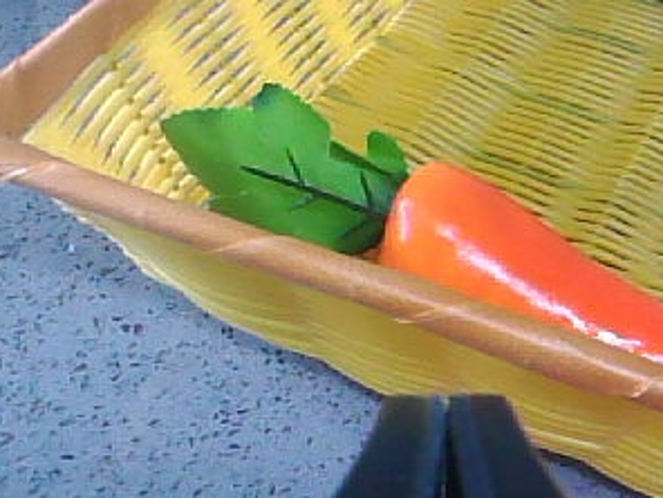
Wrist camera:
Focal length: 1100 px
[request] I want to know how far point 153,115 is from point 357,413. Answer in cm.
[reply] They're about 9.9 centimetres apart.
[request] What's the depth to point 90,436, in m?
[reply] It's about 0.294 metres away.
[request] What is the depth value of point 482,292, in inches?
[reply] 10.6 inches, roughly.
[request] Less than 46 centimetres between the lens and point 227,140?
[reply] Yes.
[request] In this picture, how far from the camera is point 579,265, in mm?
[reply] It's roughly 275 millimetres from the lens.
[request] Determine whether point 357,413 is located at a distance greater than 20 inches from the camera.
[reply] No.
